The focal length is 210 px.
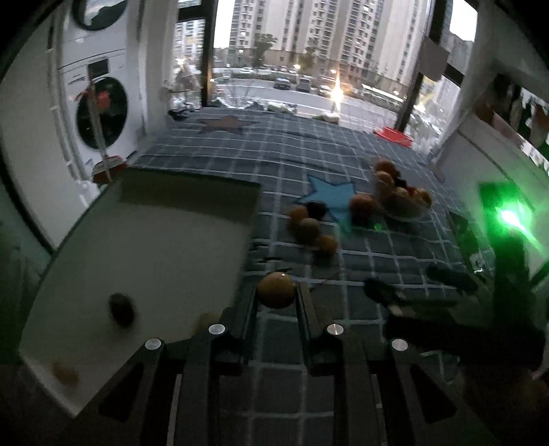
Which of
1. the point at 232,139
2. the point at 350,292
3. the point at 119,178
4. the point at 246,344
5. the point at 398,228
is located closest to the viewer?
the point at 246,344

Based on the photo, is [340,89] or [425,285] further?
[340,89]

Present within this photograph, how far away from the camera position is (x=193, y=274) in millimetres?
187

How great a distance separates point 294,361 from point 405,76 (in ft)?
6.928

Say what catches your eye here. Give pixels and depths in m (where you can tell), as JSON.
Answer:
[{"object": "checked tablecloth", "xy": [377, 250], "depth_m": 0.241}, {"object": "glass bowl", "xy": [401, 202]}, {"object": "small yellow-brown fruit", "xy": [276, 290], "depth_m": 0.111}, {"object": "dark fruit", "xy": [121, 308], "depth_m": 0.129}, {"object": "pale tray", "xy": [137, 240], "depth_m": 0.199}, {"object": "bigger orange fruit", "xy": [362, 204], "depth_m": 0.258}]

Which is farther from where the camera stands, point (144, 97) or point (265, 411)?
point (144, 97)

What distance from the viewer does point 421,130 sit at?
60.57 inches

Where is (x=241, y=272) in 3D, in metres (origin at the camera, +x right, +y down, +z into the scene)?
(-0.033, 0.036, 0.196)

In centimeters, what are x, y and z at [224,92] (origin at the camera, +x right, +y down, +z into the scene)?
(-47.9, -130.6, 158.2)

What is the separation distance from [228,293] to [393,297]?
13.6cm

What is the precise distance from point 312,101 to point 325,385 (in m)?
2.277

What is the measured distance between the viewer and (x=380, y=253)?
23.9 centimetres

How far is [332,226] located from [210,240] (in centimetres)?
14.7

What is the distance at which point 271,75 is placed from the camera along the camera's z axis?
1661 mm

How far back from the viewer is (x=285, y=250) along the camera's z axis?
0.224 metres

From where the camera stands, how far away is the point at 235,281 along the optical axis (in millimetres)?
190

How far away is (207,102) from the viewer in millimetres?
1475

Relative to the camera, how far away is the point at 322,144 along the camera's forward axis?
1.403 feet
